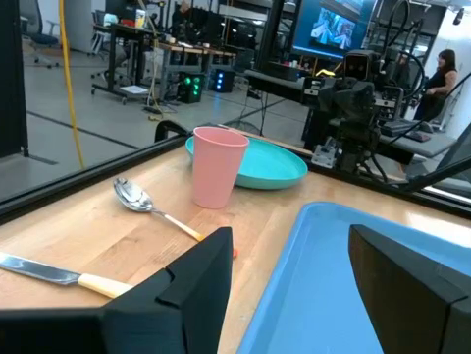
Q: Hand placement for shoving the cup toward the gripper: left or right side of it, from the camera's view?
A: left
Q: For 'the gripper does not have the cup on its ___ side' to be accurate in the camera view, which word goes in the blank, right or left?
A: right
